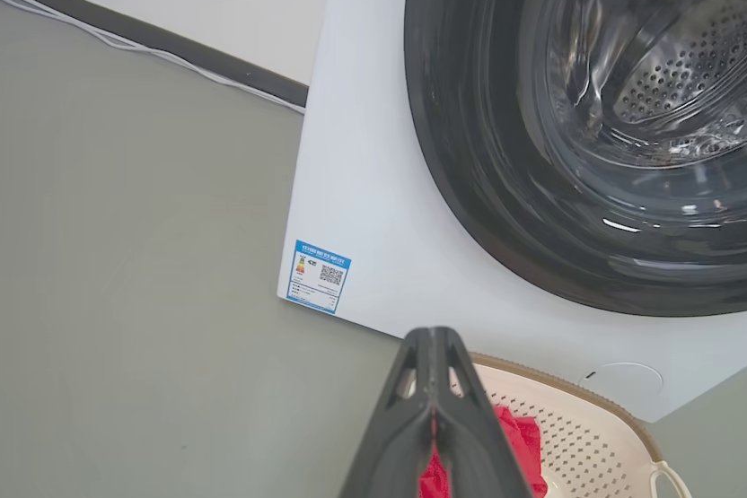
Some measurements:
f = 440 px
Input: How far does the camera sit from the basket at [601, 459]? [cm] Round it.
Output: 51 cm
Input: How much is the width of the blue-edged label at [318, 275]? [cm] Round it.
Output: 7 cm
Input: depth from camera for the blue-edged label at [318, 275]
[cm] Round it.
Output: 53 cm
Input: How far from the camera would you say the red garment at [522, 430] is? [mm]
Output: 514 mm
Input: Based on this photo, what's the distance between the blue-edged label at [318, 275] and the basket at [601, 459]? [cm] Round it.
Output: 40 cm
